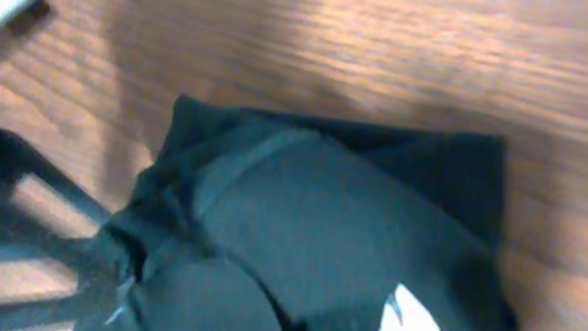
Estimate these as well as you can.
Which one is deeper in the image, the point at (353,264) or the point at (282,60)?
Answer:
It would be the point at (282,60).
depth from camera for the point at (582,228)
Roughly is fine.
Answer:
Around 20 cm.
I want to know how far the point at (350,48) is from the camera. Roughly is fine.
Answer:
Estimated at 26 cm.
